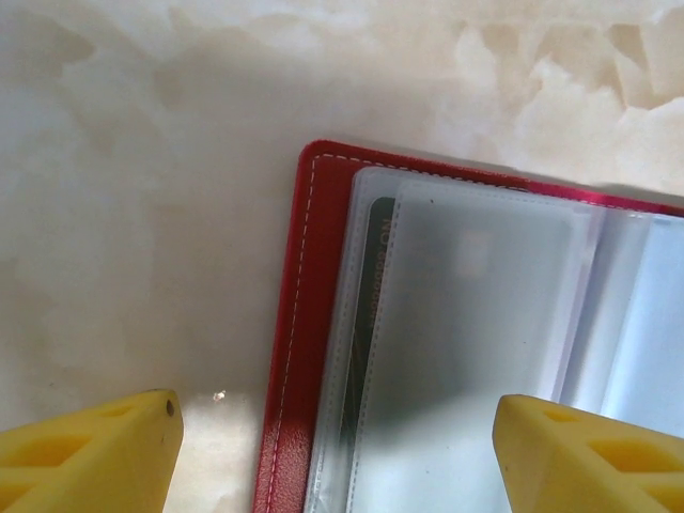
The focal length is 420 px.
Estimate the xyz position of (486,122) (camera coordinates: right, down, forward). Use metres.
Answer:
(0.038, -0.034, 0.104)

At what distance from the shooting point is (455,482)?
12.0 cm

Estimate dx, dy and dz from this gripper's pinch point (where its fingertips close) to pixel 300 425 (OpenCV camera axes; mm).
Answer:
(-9, 7, 12)

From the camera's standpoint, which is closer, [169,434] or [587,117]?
[169,434]

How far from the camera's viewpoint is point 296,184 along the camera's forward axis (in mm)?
95

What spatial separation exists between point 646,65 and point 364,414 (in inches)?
4.65

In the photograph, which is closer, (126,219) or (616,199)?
(126,219)

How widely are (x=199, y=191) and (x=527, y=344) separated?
0.309ft

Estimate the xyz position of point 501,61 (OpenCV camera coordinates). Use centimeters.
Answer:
(4.1, -4.8, 10.2)

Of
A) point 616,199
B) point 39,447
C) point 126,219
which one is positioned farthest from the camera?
point 616,199

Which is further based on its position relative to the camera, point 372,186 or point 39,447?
point 372,186

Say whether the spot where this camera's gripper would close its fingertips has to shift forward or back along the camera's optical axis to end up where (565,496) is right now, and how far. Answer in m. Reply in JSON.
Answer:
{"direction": "back", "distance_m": 0.027}

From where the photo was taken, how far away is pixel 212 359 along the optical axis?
10.1 cm

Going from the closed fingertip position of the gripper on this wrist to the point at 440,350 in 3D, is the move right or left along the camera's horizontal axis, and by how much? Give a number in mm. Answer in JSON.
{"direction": "right", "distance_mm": 27}

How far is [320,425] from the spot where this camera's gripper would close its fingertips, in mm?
15

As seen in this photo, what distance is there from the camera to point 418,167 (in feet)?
0.33

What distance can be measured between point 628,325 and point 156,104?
142mm

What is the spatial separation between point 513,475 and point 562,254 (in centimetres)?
5.9

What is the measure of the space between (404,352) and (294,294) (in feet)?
0.10

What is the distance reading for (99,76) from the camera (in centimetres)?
8.4

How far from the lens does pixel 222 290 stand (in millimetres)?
98

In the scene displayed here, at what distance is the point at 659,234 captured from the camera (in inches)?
4.73

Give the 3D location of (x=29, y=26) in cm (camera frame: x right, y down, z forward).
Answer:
(-5.9, -4.5, 8.0)

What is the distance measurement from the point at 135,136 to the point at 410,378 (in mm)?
86

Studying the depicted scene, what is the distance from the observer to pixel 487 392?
0.12 meters

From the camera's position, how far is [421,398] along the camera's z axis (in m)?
0.11

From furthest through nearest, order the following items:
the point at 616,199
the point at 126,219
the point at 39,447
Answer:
the point at 616,199, the point at 126,219, the point at 39,447
